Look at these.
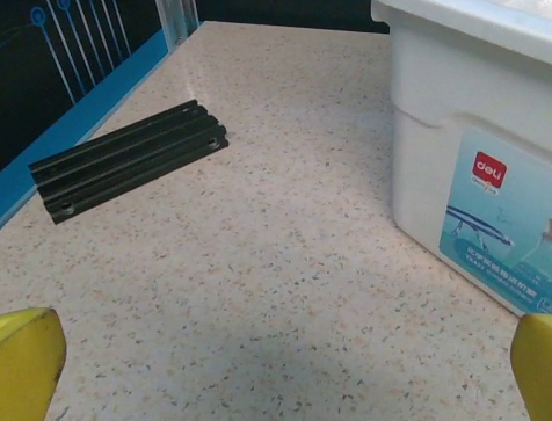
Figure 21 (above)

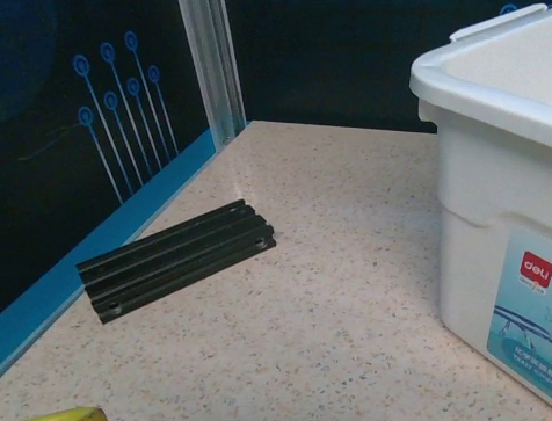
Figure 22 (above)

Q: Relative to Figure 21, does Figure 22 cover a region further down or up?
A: Up.
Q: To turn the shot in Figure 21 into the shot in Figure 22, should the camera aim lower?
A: No.
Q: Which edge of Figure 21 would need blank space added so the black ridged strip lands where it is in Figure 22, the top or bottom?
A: Top.
